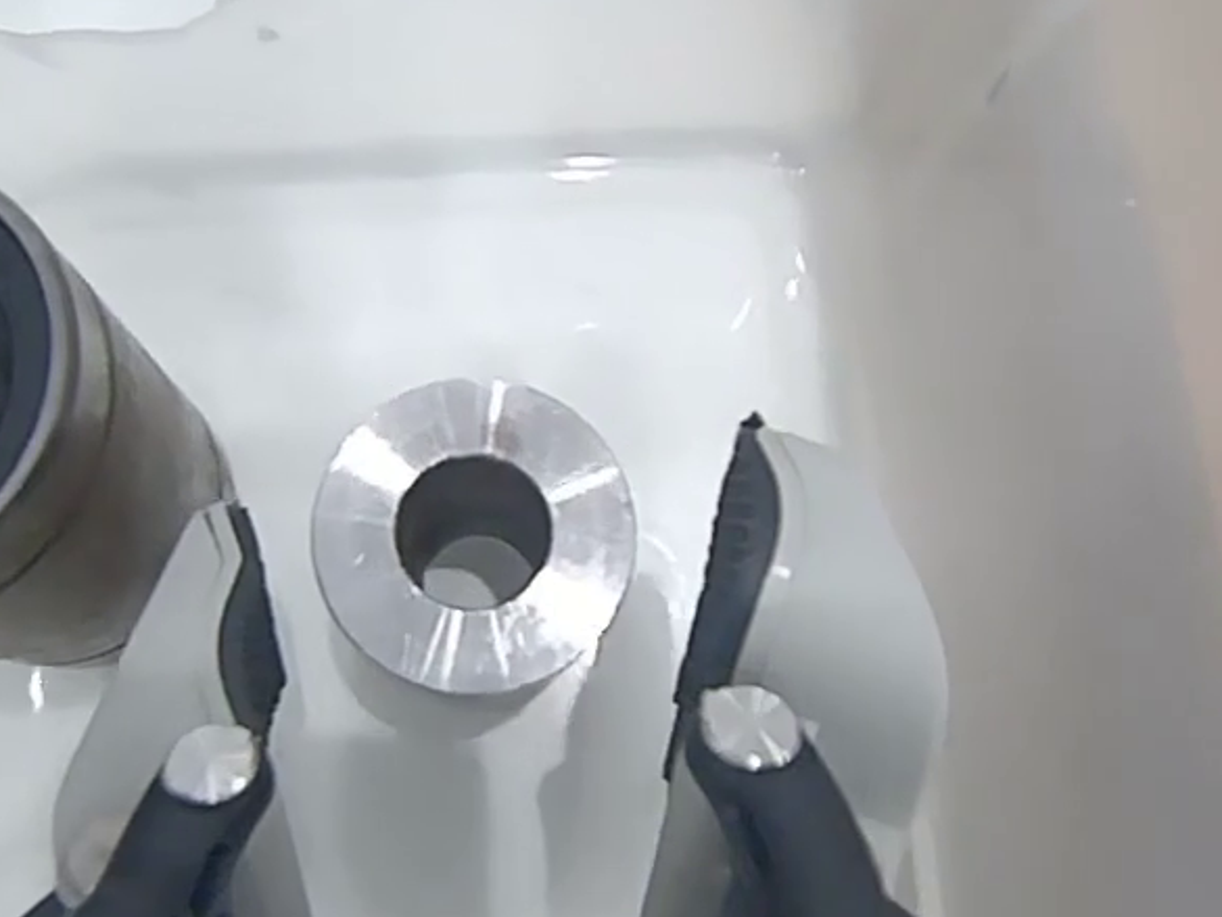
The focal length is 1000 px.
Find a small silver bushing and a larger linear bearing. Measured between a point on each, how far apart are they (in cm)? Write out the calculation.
Small silver bushing: pixel (379, 512), depth ≈ 11.9 cm
Larger linear bearing: pixel (53, 445), depth ≈ 10.1 cm
Offset in the image plane ≈ 3.1 cm
Depth offset = 11.9 − 10.1 = 1.8 cm
Straight-line distance = √(offset in the image plane² + depth offset²) = √(3.1² + 1.8²) = 3.6 cm
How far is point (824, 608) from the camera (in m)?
0.099
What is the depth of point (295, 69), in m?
0.161
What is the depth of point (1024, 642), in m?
0.126
